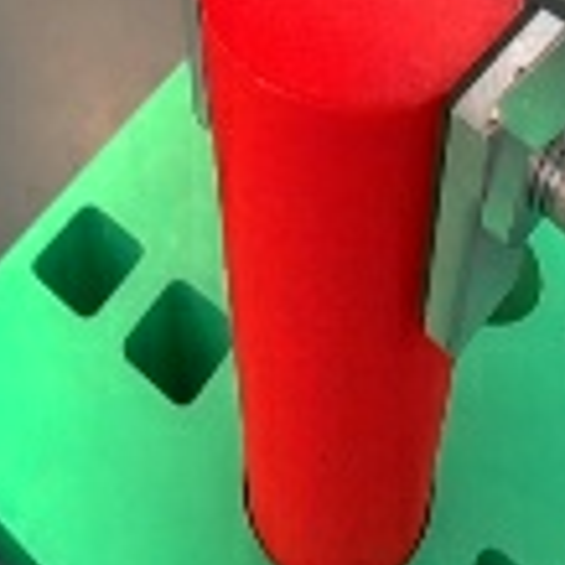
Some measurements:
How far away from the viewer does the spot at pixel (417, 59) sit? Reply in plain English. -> Estimated at 0.117 m.
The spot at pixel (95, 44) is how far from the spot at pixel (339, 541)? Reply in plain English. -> They're about 0.262 m apart.
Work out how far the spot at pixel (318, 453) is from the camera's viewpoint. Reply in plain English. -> Looks like 0.165 m.
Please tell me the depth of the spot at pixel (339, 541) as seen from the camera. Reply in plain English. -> I'd estimate 0.185 m.
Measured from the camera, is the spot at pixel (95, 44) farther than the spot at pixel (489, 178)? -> yes
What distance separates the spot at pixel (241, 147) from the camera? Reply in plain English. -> It's roughly 0.128 m from the lens.
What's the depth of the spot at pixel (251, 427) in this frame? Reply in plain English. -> It's about 0.179 m away.
